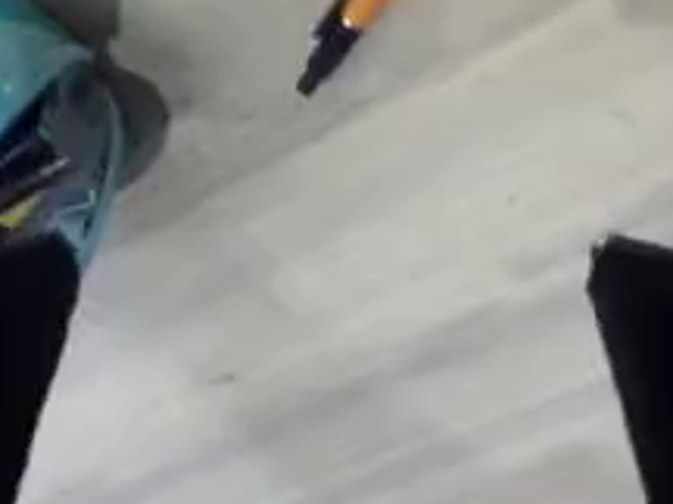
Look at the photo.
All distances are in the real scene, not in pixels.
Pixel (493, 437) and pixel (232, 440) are 115 mm apart.
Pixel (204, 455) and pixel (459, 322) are 141 mm apart.
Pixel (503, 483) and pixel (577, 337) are 86 mm apart.
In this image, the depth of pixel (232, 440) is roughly 511 mm.
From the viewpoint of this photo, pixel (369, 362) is 475 mm away.
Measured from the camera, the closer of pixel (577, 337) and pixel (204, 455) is pixel (577, 337).
